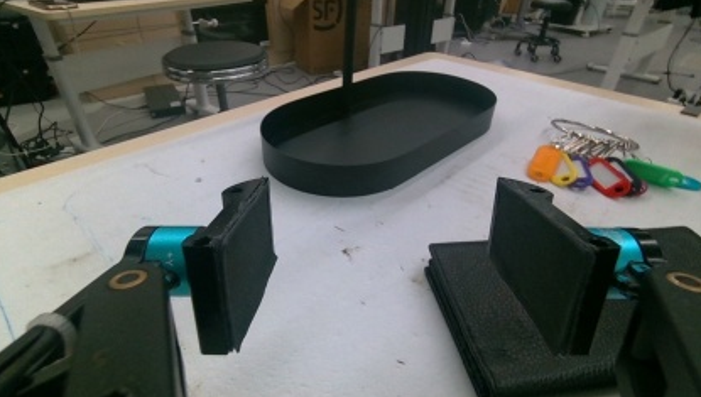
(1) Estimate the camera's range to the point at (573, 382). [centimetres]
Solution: 16.5
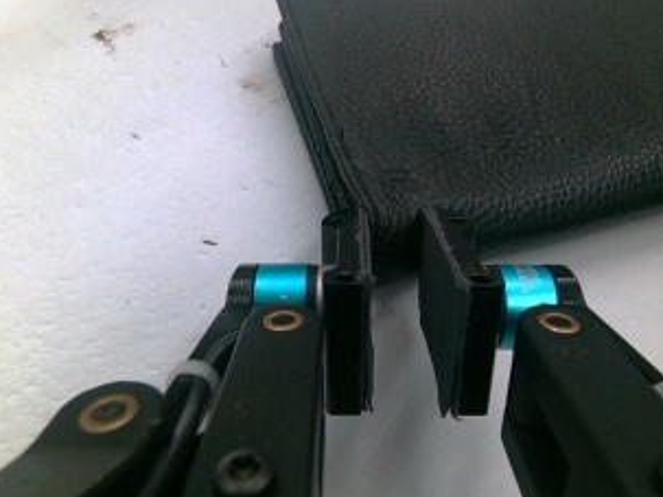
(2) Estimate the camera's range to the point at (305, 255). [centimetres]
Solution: 12.3
